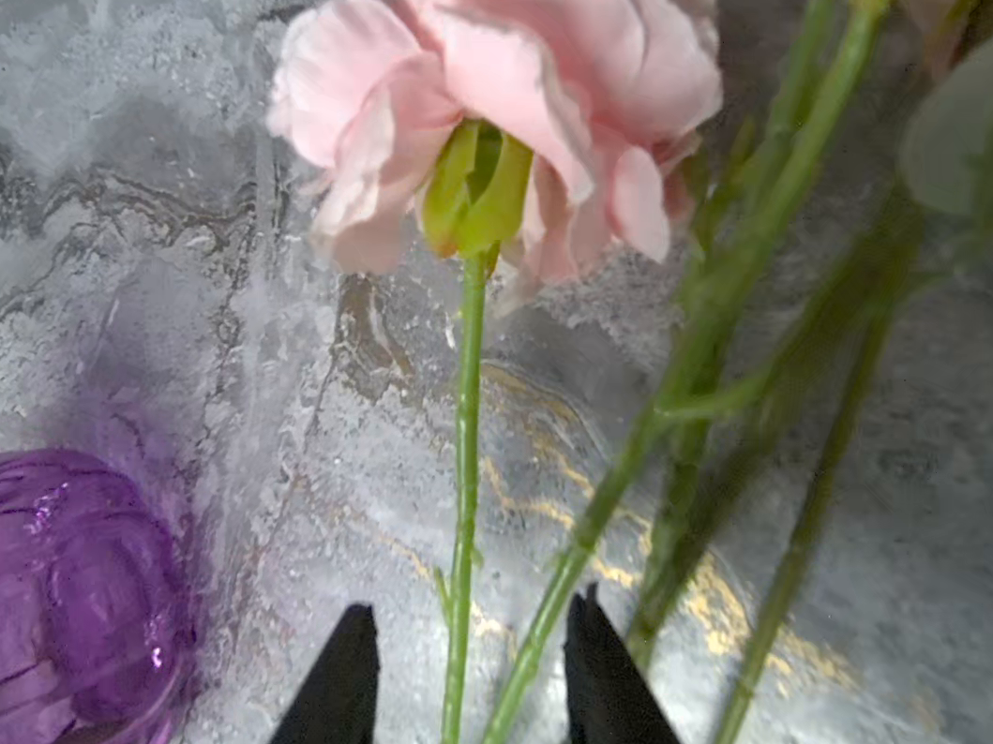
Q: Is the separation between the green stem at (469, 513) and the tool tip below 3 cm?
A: nope
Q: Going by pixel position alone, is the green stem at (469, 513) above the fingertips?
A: yep
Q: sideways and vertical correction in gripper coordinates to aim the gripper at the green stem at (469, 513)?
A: left 0.3 cm, down 2.3 cm
